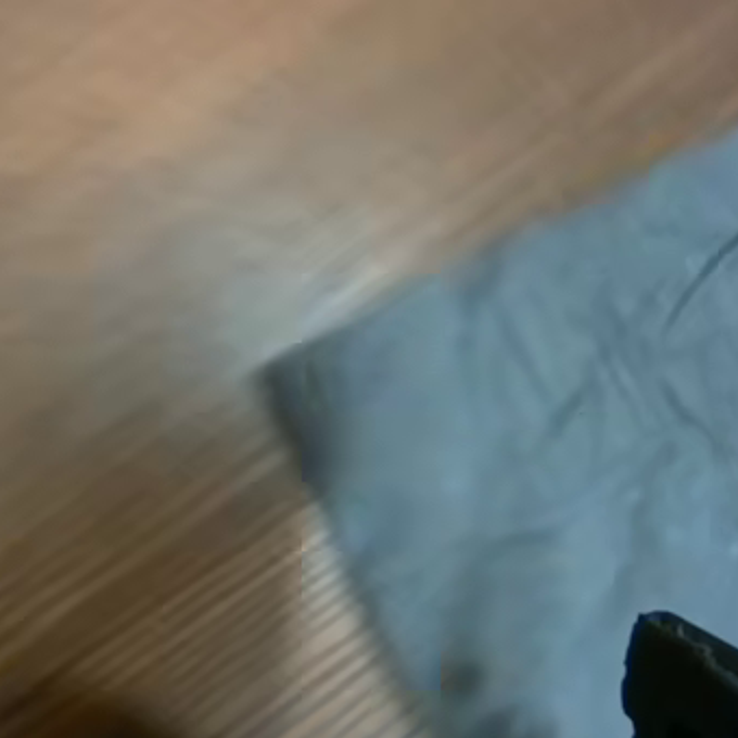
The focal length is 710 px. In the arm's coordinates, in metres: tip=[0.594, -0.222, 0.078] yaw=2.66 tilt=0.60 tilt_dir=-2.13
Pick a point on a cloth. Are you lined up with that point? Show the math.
Cloth: pixel (650, 433)
Going straight down, the gripper lands at: (281, 571)
Offset right in the image ≈ 0.096 m
Offset up in the image ≈ 0.035 m
Image right, in the arm's axes = (cos(yaw), sin(yaw)) = (cos(2.66), sin(2.66)) = (-0.886, 0.463)
Image up, in the arm's axes = (-sin(yaw), cos(yaw)) = (-0.463, -0.886)
Move = offset right × image right + offset up × image up = 0.096 × (-0.886, 0.463) + 0.035 × (-0.463, -0.886) = (-0.101, 0.013) m
Target = tip + move = (0.594, -0.222) + (-0.101, 0.013) = (0.493, -0.209) m
Length of the move = √((-0.101)² + 0.013²) = 0.102 m
Lined up (within 0.02 m)? 0.102 ≥ 0.02, so no
